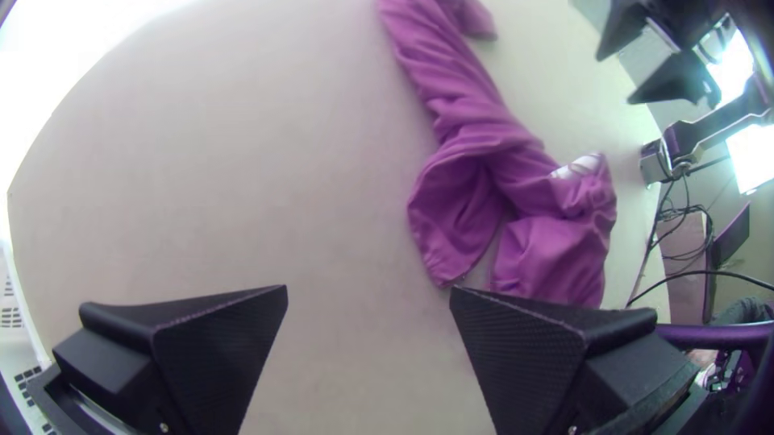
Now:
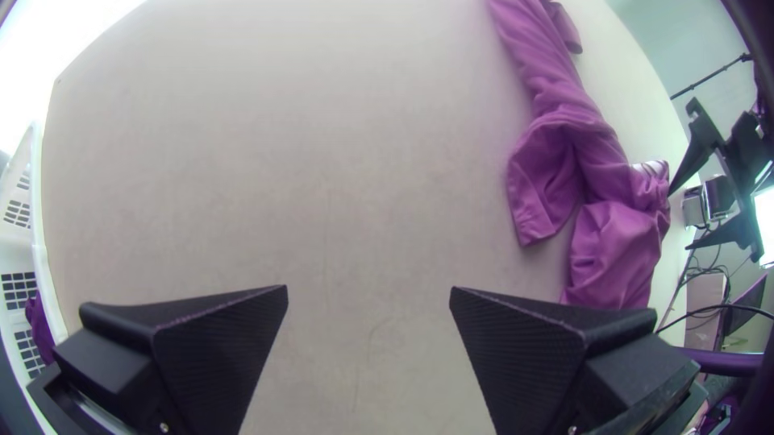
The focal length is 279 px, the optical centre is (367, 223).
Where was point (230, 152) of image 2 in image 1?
[160, 260]
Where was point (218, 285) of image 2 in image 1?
hidden
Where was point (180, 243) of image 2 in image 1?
hidden
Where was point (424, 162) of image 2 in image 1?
[321, 232]
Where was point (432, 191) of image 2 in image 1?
[334, 259]
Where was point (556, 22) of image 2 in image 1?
[462, 16]
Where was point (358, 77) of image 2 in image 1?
[247, 159]
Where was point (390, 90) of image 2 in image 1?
[278, 165]
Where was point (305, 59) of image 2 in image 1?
[198, 151]
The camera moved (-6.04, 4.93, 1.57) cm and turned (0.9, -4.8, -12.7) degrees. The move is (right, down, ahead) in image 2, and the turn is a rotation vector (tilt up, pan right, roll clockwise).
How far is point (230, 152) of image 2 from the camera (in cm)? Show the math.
In image 1: (160, 260)
Lens distortion: too large to triangulate
Estimated depth ≈ 18.2 cm
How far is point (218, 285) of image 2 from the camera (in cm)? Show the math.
In image 1: hidden, so can't triangulate
Estimated depth ≈ 16.9 cm
